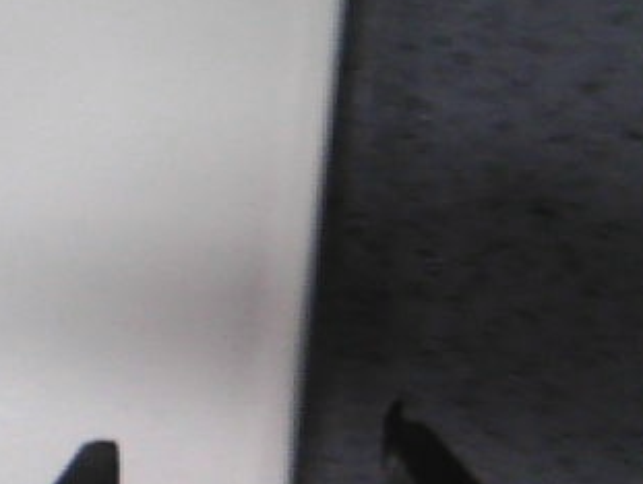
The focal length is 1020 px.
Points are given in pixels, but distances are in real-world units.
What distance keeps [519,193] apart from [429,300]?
1.19 inches

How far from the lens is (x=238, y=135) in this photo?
0.712 ft

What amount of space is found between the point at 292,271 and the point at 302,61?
44 millimetres

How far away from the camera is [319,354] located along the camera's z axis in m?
0.220

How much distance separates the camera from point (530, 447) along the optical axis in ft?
0.734

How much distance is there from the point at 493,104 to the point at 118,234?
0.085 m

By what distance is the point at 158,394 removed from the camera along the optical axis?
21.7cm

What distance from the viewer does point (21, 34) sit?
0.213m

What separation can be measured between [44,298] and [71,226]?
1.7 cm

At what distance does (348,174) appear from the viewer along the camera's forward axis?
0.722ft

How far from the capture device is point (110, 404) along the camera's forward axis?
0.709 feet

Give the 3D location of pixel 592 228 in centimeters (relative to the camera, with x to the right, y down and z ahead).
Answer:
(5.8, -0.3, 22.4)

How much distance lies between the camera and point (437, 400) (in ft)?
0.729

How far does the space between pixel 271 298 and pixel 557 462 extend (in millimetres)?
70

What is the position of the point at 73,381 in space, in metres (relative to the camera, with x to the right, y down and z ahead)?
(-0.053, 0.030, 0.215)

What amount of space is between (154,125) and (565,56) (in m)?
0.089

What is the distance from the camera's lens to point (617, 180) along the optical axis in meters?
0.224

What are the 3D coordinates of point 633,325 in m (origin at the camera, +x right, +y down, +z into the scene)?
(0.066, 0.018, 0.225)
